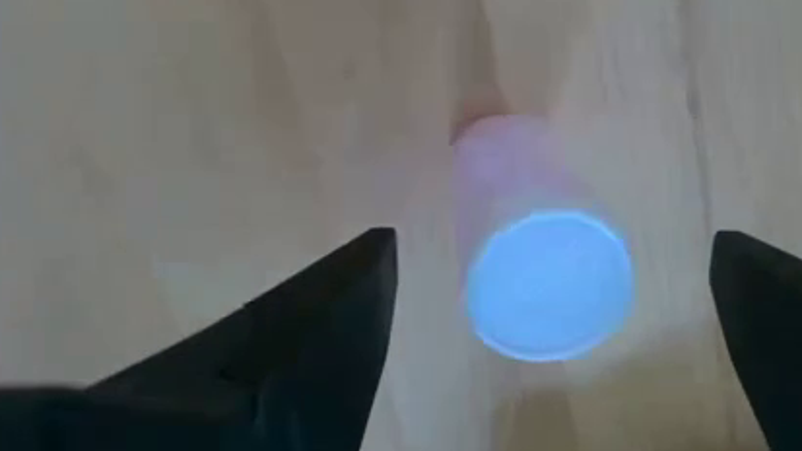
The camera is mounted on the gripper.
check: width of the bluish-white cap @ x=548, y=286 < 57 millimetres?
yep
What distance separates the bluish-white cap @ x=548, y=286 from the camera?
around 9.4 centimetres
